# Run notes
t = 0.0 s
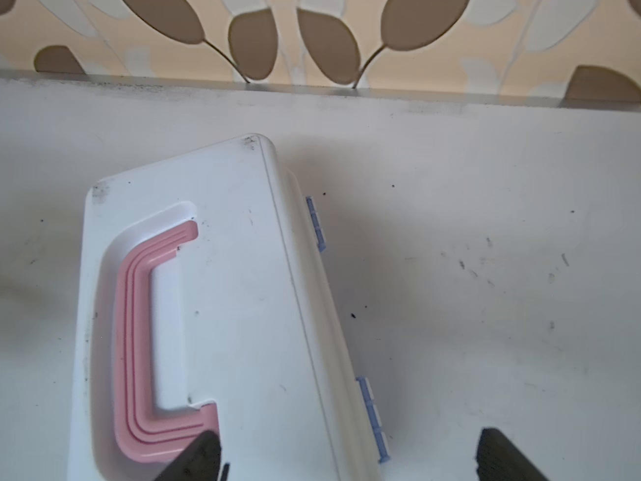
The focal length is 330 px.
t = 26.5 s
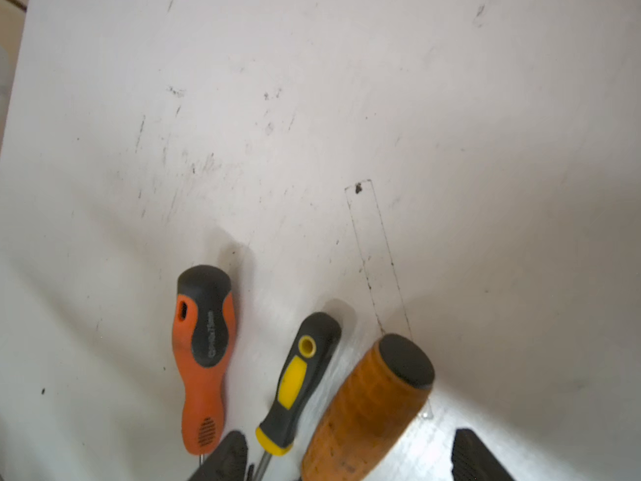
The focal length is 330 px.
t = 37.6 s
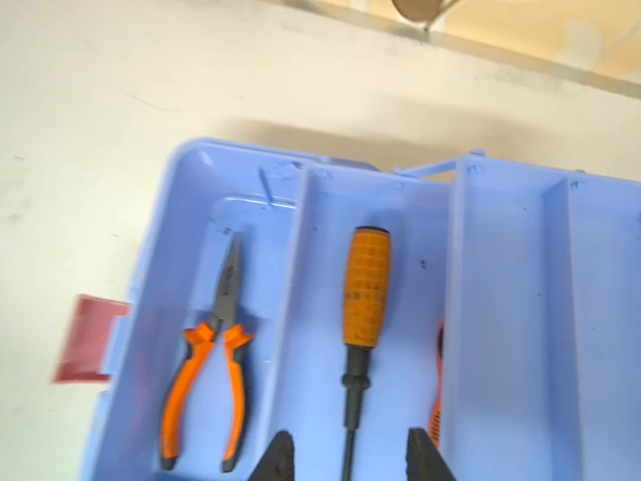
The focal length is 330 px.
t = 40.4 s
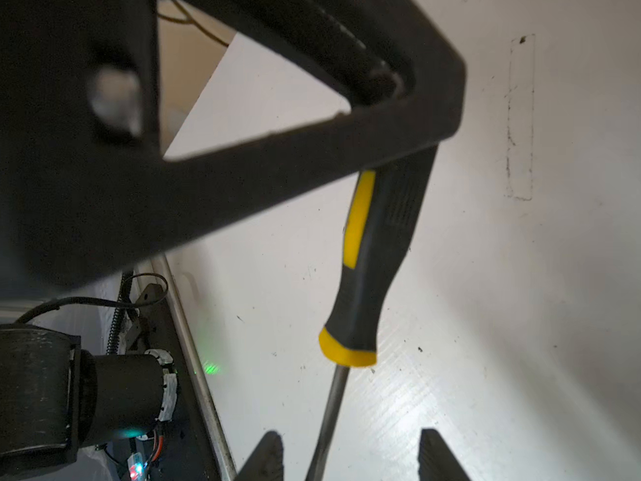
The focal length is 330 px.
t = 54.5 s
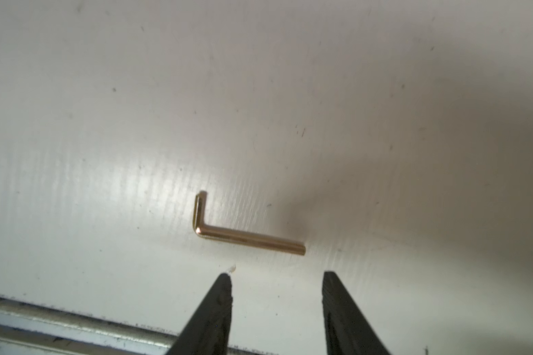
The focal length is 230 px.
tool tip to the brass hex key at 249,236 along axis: 4.1 centimeters
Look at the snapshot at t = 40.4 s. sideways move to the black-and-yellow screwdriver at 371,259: right: 0.6 centimeters
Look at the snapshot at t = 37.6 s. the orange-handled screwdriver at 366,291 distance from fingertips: 9.9 centimeters
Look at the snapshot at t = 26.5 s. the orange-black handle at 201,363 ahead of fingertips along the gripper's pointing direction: 4.9 centimeters
